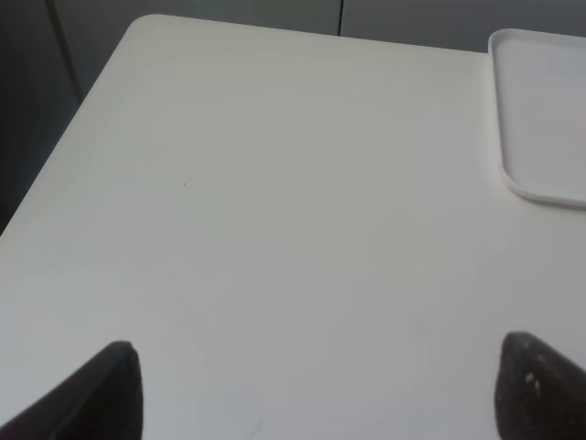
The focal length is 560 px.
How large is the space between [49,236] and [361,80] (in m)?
0.312

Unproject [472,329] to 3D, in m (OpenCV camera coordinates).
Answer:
(0.119, 0.074, 0.369)

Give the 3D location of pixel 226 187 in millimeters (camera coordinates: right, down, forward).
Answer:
(-51, -24, 438)

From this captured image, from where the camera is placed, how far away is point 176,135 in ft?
1.553

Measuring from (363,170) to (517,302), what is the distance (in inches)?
6.09

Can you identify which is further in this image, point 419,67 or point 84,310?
point 419,67

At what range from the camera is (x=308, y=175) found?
45.1 cm

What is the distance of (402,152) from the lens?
0.475m

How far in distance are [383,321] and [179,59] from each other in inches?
12.94

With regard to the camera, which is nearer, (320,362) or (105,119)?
(320,362)

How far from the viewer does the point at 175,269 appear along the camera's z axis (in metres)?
0.387

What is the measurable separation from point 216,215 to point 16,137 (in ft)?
1.477

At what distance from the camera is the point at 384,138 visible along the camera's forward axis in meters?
0.485

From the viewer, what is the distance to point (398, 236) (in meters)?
0.416

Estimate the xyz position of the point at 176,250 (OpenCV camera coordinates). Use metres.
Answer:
(-0.082, 0.023, 0.397)

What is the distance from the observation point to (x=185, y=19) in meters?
0.586

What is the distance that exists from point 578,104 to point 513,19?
132 mm

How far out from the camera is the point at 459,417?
0.331 metres

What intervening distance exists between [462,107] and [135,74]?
305 mm

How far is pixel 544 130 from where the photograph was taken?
19.69 inches

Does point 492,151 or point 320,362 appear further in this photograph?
point 492,151
